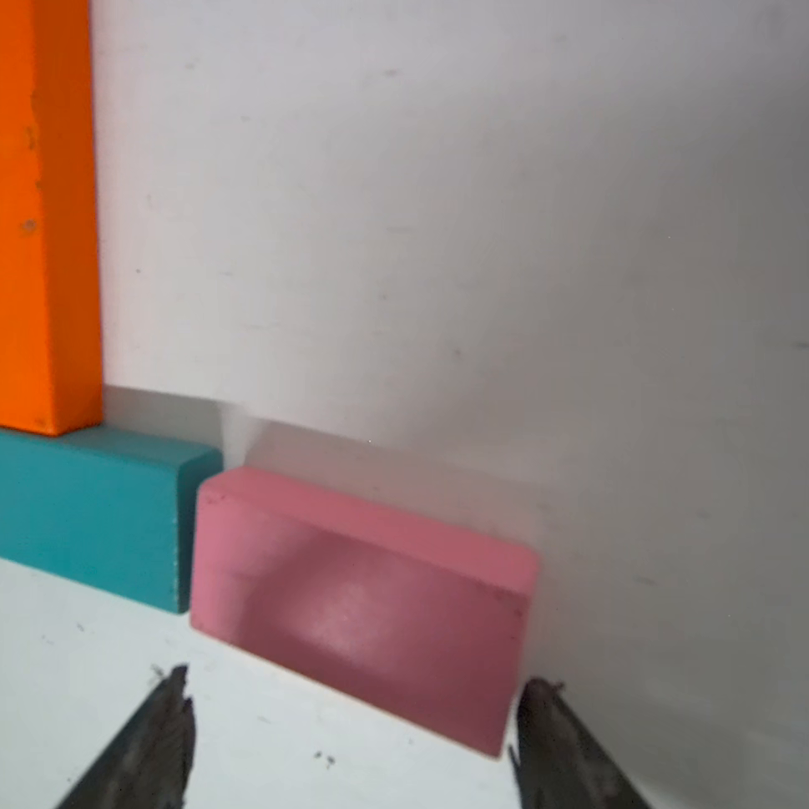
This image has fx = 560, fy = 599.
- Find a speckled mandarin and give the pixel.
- Can't see any speckled mandarin.
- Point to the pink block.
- (361, 613)
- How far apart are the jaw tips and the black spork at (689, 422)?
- No black spork visible.
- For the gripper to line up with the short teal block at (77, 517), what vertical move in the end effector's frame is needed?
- 1.5 centimeters up.
